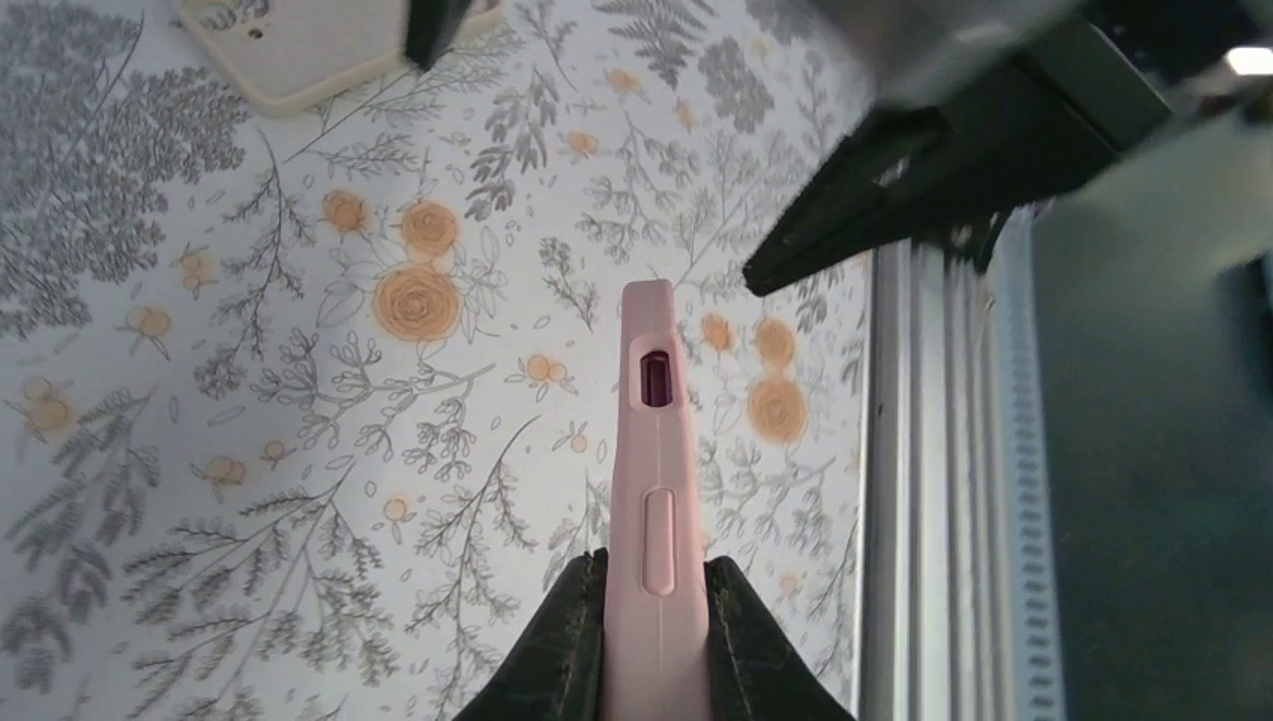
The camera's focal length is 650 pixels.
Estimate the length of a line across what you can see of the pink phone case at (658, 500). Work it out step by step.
Real size ≈ 1.2 cm
Edges: (611, 500), (697, 500)
Apparent size = 697 - 611 = 86 px
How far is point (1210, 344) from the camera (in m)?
0.564
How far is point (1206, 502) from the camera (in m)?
0.497
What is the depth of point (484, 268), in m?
0.327
